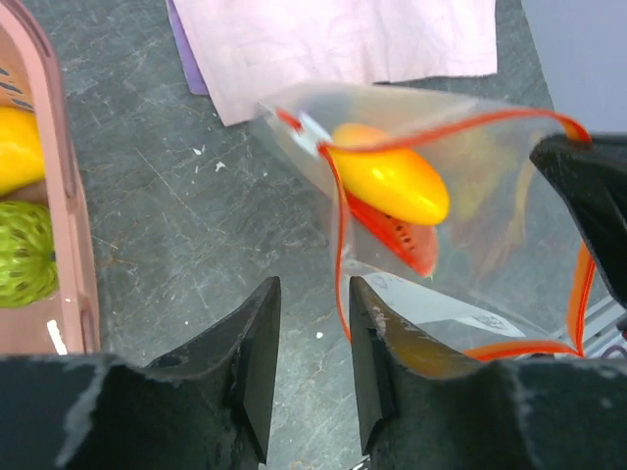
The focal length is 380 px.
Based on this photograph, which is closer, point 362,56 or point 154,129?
point 154,129

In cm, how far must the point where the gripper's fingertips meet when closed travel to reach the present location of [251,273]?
24.3

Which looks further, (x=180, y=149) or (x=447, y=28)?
(x=447, y=28)

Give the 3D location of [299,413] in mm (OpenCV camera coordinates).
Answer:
(-21, 185, 392)

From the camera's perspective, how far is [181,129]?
36.6 centimetres

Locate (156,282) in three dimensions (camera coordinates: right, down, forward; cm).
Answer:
(-15.0, 4.4, 35.0)

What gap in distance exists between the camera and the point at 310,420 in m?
0.40

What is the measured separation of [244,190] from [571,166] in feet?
0.95

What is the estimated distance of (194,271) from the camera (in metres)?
0.36

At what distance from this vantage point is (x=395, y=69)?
17.74 inches

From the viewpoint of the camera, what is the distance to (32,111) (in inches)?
11.23

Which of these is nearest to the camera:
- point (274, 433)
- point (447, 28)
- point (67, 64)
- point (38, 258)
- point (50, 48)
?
point (50, 48)

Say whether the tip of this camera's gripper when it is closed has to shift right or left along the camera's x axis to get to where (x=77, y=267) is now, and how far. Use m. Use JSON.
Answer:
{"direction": "left", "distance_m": 0.117}

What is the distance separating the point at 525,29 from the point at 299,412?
23.61 inches

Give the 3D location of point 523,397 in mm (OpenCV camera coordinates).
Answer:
(17, 13, 31)

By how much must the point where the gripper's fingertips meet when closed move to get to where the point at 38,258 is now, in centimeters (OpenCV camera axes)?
(-19.1, -0.3, 11.2)

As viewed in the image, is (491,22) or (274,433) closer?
(274,433)

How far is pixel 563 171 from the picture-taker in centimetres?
16.7

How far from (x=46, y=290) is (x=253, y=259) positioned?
17.2cm

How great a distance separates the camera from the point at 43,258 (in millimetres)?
266

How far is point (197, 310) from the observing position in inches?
14.24

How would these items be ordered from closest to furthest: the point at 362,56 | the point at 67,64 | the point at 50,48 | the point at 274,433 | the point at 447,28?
the point at 50,48 < the point at 67,64 < the point at 274,433 < the point at 362,56 < the point at 447,28

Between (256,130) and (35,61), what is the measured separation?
22.5 cm

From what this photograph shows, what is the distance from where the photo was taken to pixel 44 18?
330 mm

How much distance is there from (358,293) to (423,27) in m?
0.45

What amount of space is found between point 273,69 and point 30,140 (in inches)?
8.91

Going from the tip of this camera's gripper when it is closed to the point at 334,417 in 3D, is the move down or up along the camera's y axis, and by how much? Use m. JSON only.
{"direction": "down", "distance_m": 0.177}
